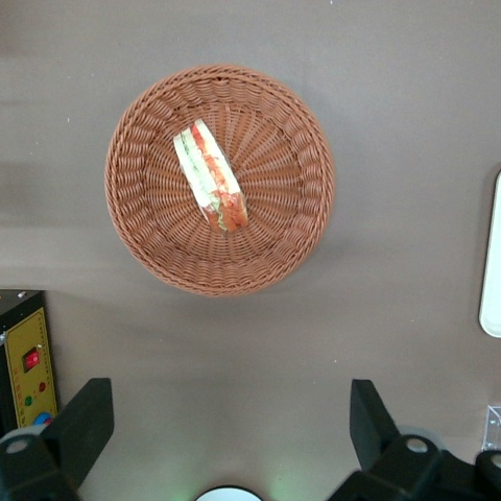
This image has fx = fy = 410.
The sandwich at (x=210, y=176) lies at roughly 46.4 centimeters from the camera.
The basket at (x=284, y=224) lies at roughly 56.9 centimeters from the camera.
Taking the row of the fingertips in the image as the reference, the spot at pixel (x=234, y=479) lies below it.
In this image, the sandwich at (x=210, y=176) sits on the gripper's left.
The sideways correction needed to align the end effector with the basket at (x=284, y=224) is 4.2 centimeters to the right.
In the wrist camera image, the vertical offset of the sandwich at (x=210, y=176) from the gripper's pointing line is 9.1 centimeters up.
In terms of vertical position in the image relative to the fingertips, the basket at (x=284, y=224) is further up.
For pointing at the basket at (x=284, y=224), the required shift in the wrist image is up.
